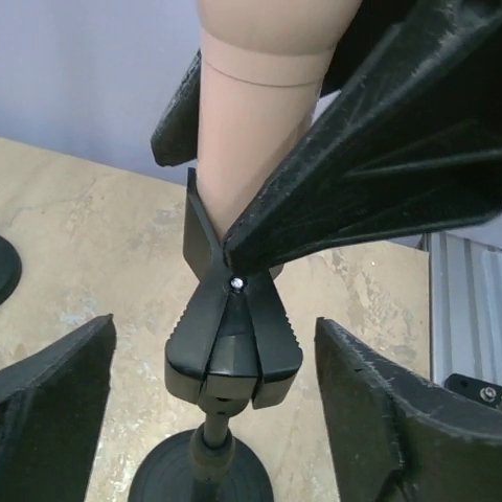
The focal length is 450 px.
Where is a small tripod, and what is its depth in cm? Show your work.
Position in the image: (232, 352)
Edge pixels: (169, 337), (302, 361)
Size in pixels = √((302 − 169)² + (361 − 337)²) = 135 px
True size ≈ 3.7 cm
Distance = focal length × true size ÷ size in pixels = 450 × 3.7 ÷ 135 = 12.3 cm
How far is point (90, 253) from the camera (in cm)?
48.7
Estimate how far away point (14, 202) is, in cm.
52.5
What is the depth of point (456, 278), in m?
0.517
